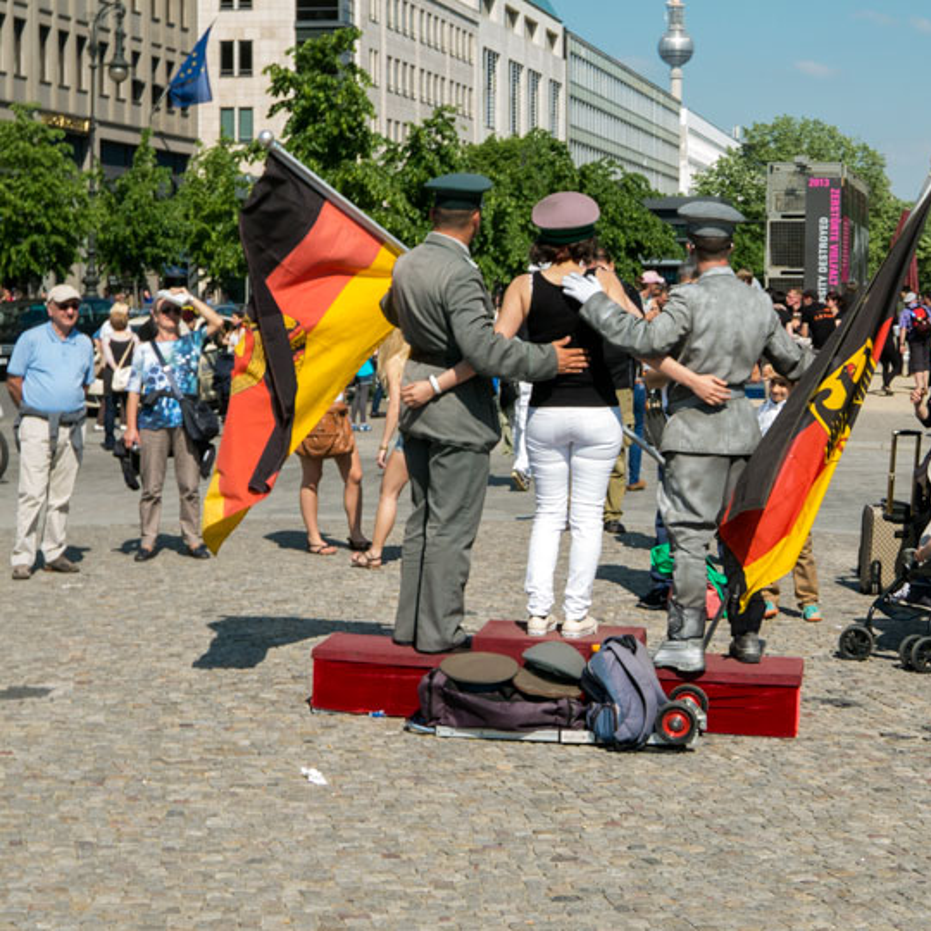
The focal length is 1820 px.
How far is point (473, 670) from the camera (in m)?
7.434
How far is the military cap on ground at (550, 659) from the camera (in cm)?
749.2
